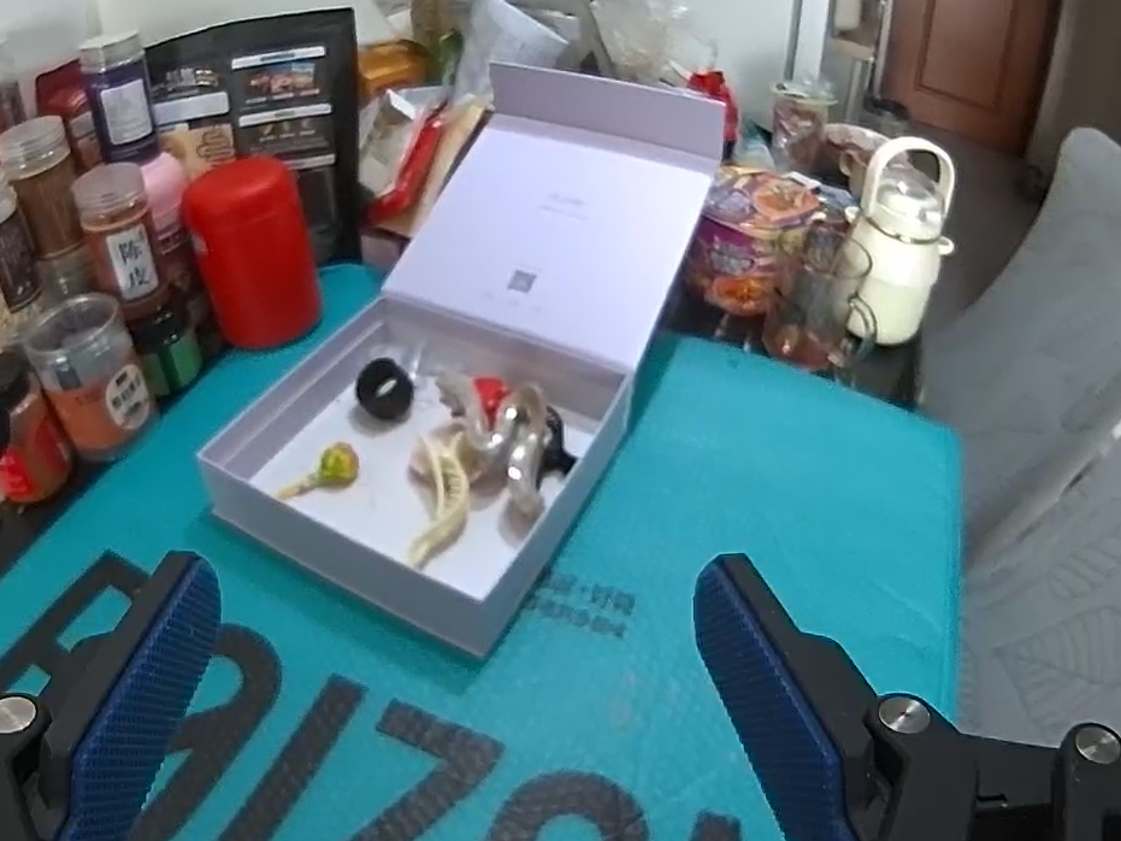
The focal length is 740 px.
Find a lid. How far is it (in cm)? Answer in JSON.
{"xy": [556, 235], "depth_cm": 59.5}
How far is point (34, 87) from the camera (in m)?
0.570
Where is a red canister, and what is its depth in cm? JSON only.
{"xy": [242, 212], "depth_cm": 57.8}
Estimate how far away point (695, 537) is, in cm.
47.1
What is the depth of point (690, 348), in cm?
60.9
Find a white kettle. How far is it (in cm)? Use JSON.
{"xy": [904, 212], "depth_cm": 55.9}
